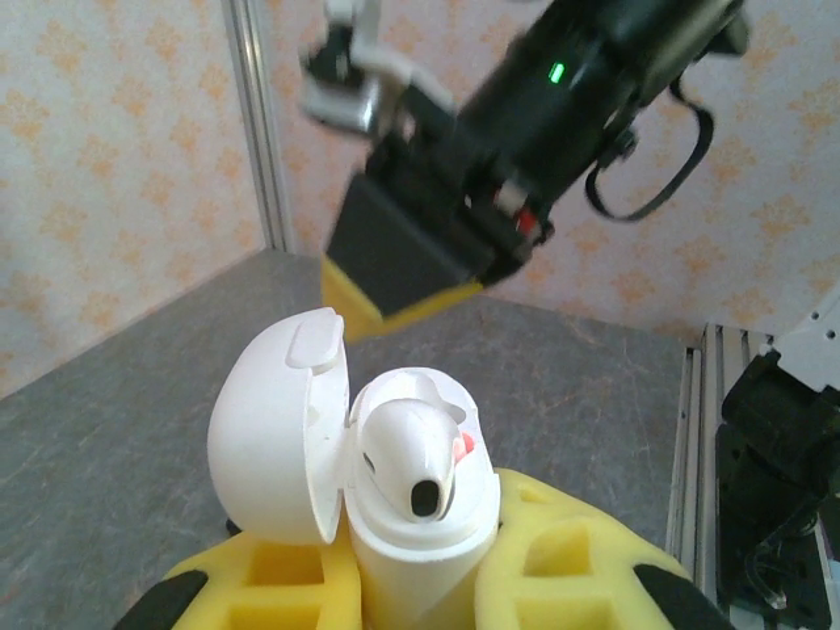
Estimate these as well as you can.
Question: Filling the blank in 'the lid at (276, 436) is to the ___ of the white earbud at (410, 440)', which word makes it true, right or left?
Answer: Left

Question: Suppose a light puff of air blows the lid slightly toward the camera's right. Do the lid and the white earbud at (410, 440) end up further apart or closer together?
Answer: Closer together

